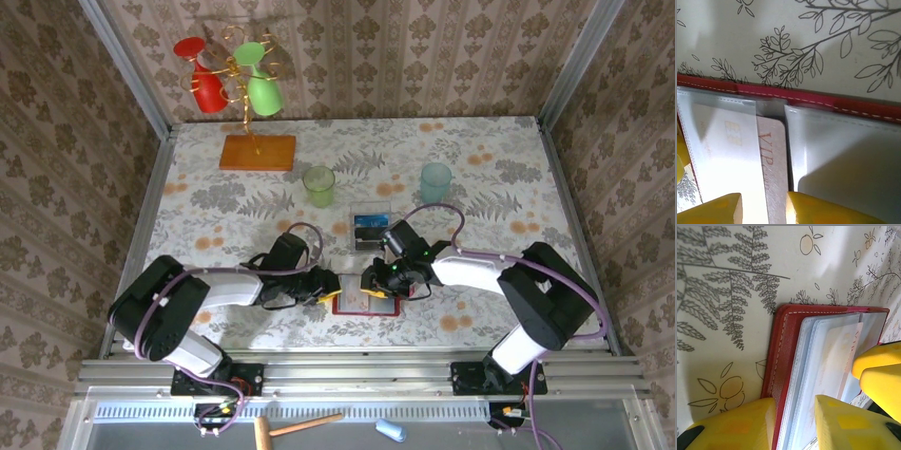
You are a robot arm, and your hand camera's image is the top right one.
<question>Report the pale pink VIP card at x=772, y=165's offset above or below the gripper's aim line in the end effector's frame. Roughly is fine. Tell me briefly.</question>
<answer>Go 1 cm up.</answer>
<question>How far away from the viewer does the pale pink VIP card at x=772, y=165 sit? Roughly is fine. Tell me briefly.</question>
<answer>Somewhere near 10 cm.</answer>
